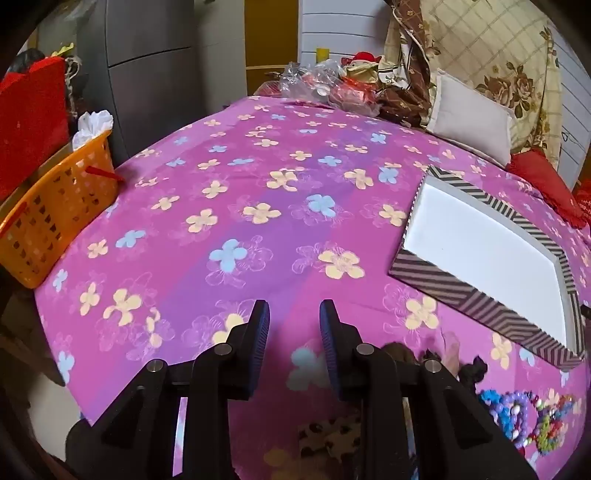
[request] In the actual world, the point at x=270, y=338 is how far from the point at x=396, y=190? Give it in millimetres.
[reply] 233 mm
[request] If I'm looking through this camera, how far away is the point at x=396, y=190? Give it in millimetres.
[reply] 267 mm
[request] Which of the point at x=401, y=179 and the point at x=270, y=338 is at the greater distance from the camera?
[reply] the point at x=401, y=179
